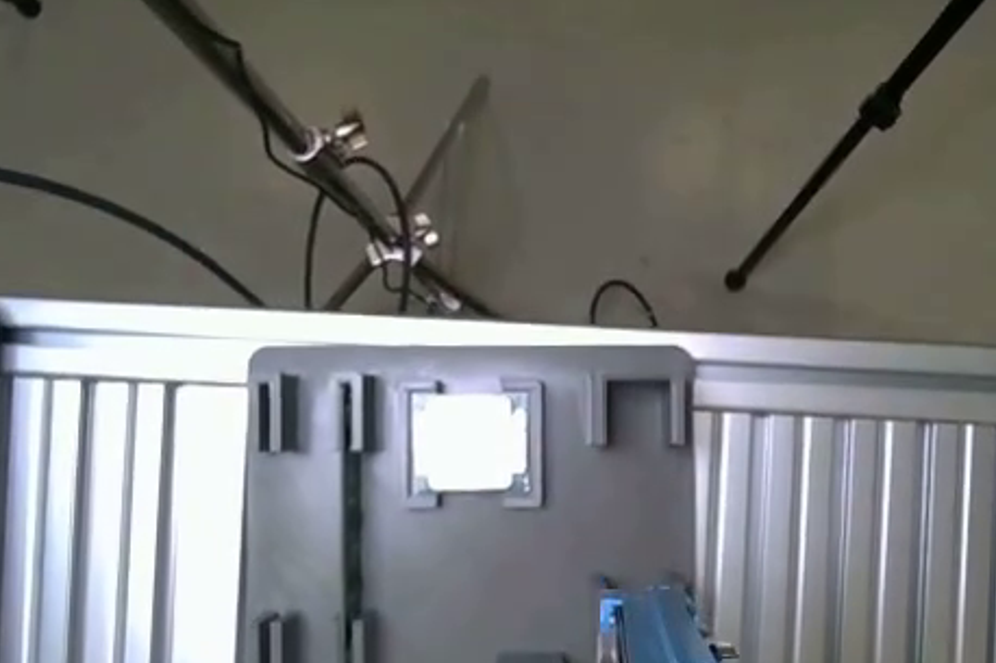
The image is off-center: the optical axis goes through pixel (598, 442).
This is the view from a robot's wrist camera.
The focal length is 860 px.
### so where's the little silver chip relative to the camera? x, y, z please, in cm, axes x right, y down, z forward.
(-5.8, 0.0, 38.7)

